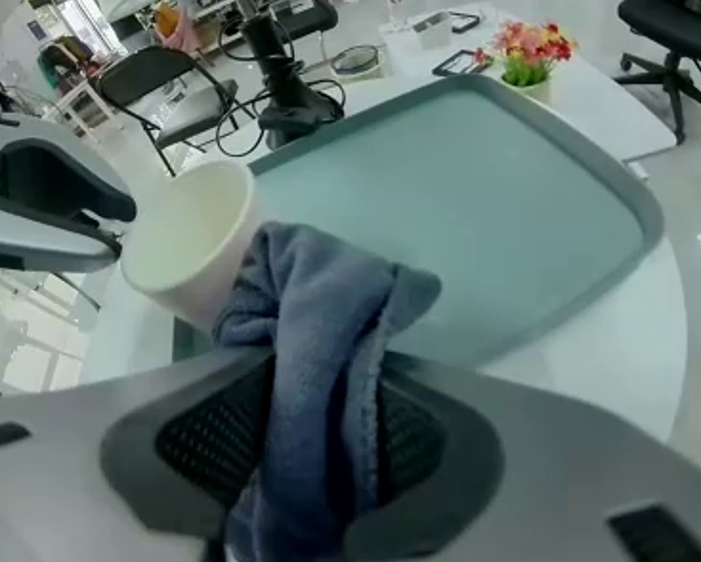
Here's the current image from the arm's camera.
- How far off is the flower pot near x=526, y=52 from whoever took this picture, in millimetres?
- The camera is 371 millimetres from the flower pot near x=526, y=52.
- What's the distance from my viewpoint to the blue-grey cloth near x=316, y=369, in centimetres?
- 8.8 centimetres.
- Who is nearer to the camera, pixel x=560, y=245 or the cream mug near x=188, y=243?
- Closer: the cream mug near x=188, y=243
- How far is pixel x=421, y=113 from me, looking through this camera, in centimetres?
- Around 25.4 centimetres.
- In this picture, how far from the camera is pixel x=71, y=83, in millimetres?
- The depth is 2295 millimetres.
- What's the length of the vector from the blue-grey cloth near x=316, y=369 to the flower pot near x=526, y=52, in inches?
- It comes to 23.3 inches.
